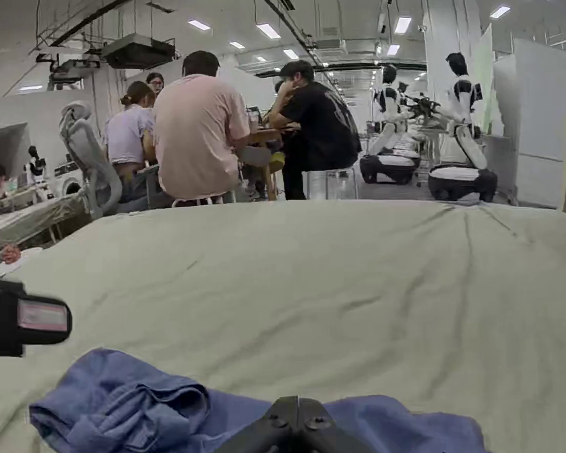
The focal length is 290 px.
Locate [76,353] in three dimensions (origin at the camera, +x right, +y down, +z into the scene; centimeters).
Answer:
(-31.0, 17.1, 33.1)

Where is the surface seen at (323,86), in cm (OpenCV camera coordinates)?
(26.0, -95.7, 184.1)

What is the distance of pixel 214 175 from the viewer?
4.757 ft

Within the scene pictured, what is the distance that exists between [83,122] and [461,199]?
3.111 metres

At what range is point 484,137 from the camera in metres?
2.584

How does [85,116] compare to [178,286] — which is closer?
[178,286]

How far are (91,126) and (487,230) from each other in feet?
6.125

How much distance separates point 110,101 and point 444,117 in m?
7.270

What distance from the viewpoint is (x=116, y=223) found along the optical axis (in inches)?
42.47

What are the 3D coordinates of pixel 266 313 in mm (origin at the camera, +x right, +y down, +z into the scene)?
(-25, 122, 393)

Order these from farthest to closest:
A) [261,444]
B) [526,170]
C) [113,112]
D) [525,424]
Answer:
[113,112] > [526,170] > [525,424] > [261,444]

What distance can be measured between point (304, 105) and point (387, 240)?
144.4 centimetres

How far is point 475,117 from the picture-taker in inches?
96.01

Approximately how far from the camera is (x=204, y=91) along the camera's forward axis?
136.0cm

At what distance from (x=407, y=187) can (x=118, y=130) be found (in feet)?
10.291

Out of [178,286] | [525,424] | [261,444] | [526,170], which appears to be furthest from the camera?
[526,170]

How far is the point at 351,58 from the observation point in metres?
7.277

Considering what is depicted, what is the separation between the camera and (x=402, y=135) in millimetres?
3585

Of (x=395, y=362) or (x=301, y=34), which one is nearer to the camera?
(x=395, y=362)

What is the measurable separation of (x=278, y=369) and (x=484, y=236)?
1.922 feet

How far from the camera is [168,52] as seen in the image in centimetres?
603.5

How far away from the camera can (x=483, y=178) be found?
2351mm

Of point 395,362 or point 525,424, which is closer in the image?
point 525,424
